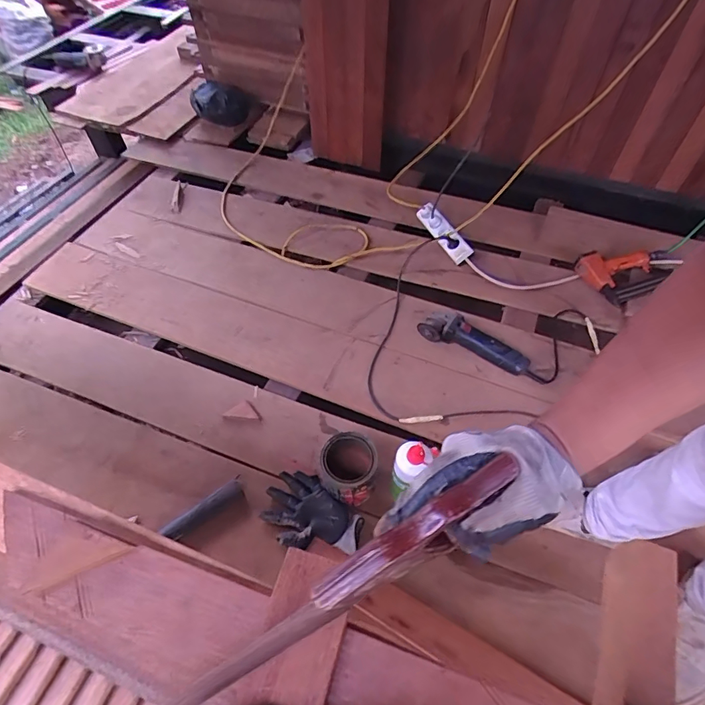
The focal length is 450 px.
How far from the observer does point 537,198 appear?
4.873 ft

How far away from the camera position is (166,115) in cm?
143.7

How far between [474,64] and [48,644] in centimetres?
153.6

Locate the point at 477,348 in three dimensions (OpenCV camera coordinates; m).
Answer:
(0.309, -0.011, 1.101)

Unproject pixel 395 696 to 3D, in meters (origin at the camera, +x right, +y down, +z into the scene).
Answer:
(0.032, 0.259, 0.336)

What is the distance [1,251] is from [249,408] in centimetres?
119.8

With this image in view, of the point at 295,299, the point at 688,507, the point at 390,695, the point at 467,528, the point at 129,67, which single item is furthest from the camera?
the point at 129,67

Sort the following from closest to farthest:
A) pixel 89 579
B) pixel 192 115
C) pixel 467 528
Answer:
pixel 467 528
pixel 89 579
pixel 192 115

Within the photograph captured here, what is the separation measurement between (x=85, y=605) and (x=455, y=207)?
1334 mm

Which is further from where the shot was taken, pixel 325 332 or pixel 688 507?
pixel 325 332

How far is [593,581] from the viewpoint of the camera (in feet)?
2.855

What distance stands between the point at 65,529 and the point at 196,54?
4.696 feet

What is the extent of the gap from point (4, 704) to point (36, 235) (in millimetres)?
1582

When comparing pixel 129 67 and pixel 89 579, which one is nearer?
pixel 89 579

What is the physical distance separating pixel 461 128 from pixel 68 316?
1.271 m

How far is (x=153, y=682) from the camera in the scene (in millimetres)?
358

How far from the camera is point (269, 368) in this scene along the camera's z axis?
1121mm

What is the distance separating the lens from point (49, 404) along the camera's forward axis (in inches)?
39.88

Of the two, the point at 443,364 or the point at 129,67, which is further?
the point at 129,67

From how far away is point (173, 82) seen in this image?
5.097 feet

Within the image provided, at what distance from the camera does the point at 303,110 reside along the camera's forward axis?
1570 millimetres

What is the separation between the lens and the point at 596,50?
3.597 ft

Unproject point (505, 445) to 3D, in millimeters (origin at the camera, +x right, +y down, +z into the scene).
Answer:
(110, 67, 320)
